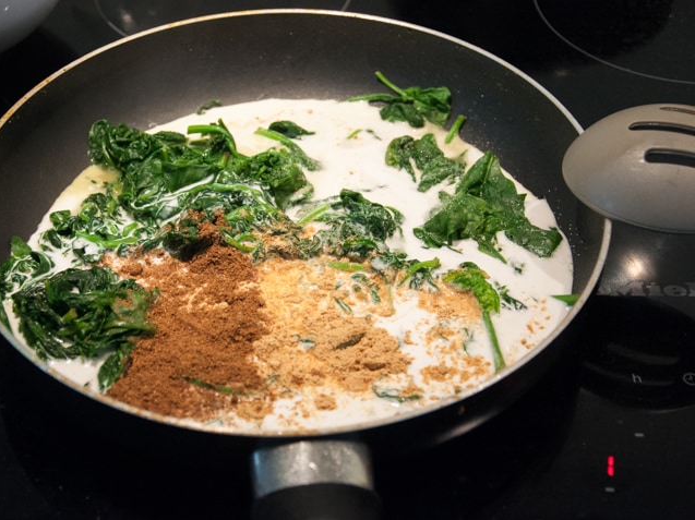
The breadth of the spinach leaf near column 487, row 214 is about 2 inches.
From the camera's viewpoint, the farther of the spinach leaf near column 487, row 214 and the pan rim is the spinach leaf.
